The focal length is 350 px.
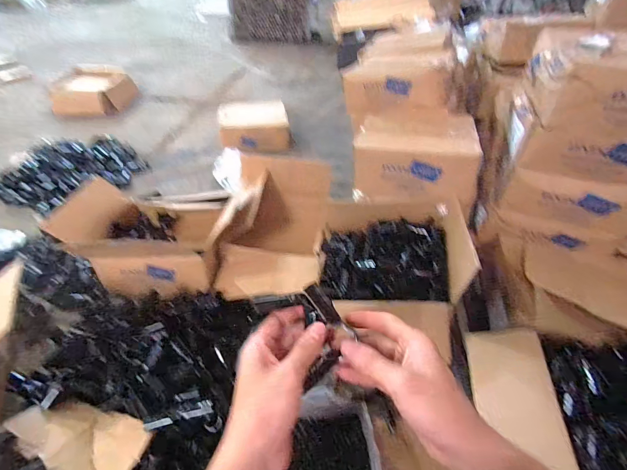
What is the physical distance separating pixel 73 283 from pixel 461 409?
1098 mm

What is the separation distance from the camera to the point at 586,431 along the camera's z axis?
588mm

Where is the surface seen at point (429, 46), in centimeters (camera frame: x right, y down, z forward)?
(42.9, -70.0, 125.7)

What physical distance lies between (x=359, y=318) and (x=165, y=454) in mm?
535

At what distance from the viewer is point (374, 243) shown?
2.984ft

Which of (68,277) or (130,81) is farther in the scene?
(130,81)

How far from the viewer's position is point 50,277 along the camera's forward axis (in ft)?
3.30

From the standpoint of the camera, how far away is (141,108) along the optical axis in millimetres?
2121

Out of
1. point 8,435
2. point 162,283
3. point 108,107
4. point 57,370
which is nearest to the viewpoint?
point 8,435

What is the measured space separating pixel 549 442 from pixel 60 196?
63.70 inches

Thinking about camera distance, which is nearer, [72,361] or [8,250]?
[72,361]

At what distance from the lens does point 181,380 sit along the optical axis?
2.378 feet

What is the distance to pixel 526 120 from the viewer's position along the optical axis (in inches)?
31.79

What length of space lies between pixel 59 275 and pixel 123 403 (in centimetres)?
55.2

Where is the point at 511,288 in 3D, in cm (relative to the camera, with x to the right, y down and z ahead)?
(46.7, 12.4, 84.0)

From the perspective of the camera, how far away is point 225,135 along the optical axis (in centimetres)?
163.2

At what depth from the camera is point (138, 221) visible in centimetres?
104.6

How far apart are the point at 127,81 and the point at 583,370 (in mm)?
2416

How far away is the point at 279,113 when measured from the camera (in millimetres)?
1684

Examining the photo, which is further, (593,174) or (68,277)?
(68,277)

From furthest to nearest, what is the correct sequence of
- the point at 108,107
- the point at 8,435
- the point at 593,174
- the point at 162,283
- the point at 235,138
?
the point at 108,107 > the point at 235,138 > the point at 162,283 > the point at 593,174 > the point at 8,435

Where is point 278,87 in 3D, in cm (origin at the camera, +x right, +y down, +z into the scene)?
(-24.0, -100.6, 228.8)

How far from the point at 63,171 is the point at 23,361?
85.2cm
